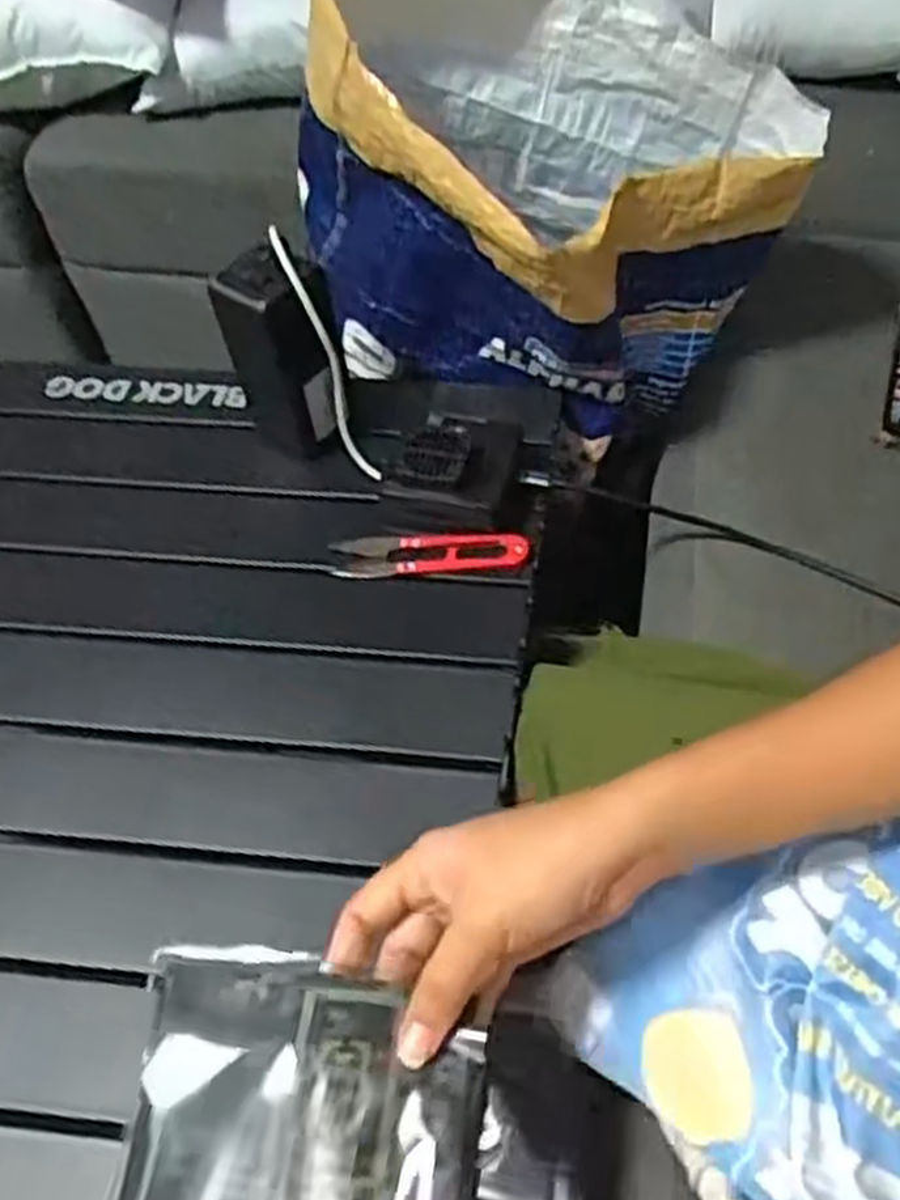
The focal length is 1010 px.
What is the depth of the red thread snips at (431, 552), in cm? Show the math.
Opposite edges: (333, 558), (531, 551)
Real span ≈ 12.1 cm
Span in the image = √((531 − 333)² + (558 − 551)²) = 198 px
Depth = focal length × real span ÷ span in the image = 1010 × 12.1 ÷ 198 = 61.7 cm
